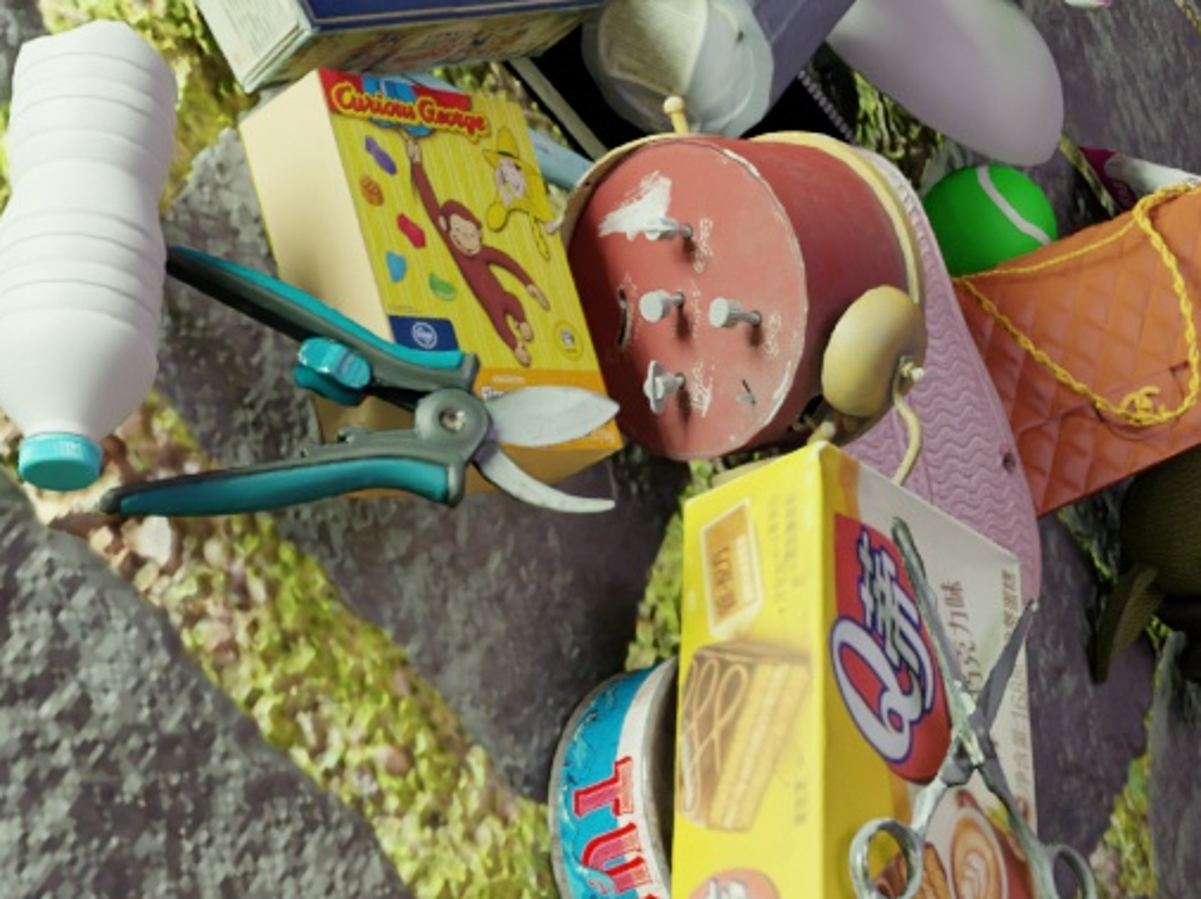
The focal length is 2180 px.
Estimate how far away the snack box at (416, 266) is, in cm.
69.9
